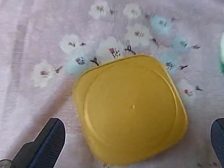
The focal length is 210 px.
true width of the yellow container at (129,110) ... 6.6 cm.
